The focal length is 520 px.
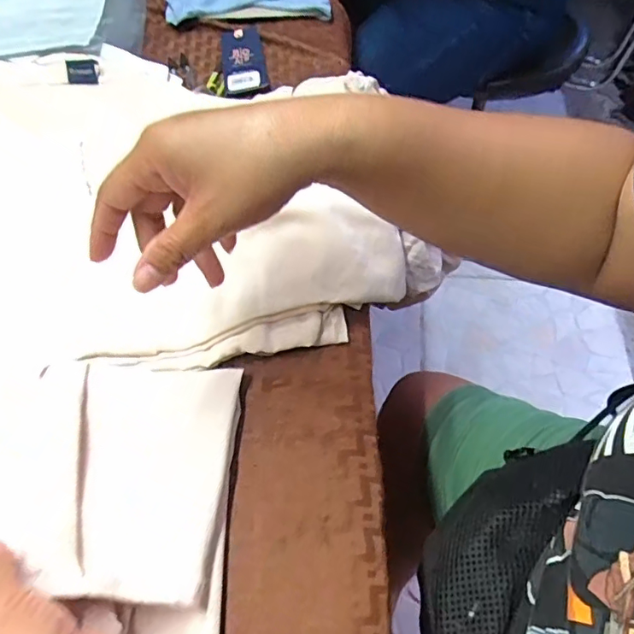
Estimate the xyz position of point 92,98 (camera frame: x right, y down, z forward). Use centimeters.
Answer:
(-20.3, -19.8, 47.2)

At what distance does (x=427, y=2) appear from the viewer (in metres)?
0.805

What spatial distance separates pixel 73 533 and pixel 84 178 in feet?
0.940

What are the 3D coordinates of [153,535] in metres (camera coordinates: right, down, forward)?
(-0.089, 0.119, 0.285)

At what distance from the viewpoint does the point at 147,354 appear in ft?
1.182

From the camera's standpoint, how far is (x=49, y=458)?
301 millimetres

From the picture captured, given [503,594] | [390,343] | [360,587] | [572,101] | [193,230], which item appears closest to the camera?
[193,230]

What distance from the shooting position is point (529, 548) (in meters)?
0.330

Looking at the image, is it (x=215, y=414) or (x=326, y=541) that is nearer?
(x=326, y=541)

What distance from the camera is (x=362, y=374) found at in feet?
1.178

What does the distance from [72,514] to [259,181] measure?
8.03 inches

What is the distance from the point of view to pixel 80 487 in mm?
292

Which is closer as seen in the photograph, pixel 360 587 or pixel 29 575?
pixel 29 575

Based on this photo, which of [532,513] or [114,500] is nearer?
[114,500]

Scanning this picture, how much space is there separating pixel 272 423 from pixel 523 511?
0.562 feet

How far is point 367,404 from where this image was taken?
349 millimetres

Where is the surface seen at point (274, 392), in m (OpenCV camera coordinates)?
(-0.028, 0.051, 0.350)

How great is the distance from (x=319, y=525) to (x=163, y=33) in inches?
24.19

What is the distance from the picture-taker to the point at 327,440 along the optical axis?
32.9cm

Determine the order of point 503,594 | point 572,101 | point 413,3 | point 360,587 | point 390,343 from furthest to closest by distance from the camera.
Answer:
point 572,101
point 390,343
point 413,3
point 503,594
point 360,587

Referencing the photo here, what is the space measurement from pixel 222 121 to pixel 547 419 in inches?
16.54

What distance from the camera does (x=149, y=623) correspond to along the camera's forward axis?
279mm

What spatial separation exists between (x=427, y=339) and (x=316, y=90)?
2.415 feet
